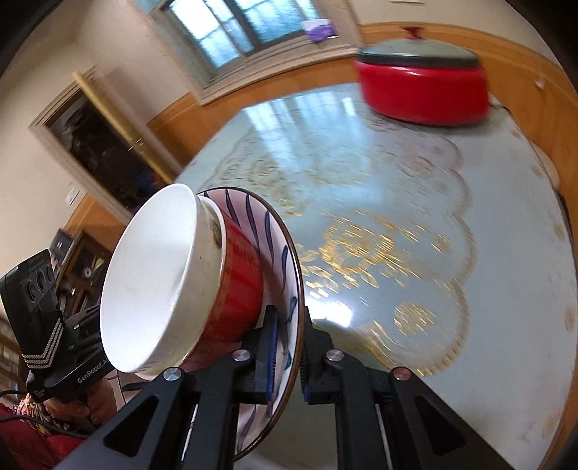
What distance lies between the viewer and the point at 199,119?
169.9 centimetres

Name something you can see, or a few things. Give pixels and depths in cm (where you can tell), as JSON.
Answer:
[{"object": "plate", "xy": [274, 235]}, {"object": "glossy pale blue table", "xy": [397, 216], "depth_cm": 25.4}, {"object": "dark lid", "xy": [421, 54]}]

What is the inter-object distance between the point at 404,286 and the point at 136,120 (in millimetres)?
2968

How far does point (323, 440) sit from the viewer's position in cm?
15.8

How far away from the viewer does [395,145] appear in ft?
1.057

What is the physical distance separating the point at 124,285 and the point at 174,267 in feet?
0.158

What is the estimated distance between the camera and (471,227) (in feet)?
0.652

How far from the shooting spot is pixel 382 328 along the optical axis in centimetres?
19.8

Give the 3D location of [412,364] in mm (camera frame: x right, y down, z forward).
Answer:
(120, 106, 164)

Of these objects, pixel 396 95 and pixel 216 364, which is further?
pixel 396 95

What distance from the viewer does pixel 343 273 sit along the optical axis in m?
0.248

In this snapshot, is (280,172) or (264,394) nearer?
(264,394)

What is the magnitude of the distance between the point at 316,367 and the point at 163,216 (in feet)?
0.456

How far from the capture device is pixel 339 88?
55.7 cm

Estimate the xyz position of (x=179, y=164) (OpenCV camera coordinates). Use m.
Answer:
(-1.389, -1.158, 2.527)

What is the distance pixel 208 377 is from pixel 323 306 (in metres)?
0.187

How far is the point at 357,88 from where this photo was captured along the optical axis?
51.4 centimetres

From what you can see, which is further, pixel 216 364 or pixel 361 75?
pixel 361 75
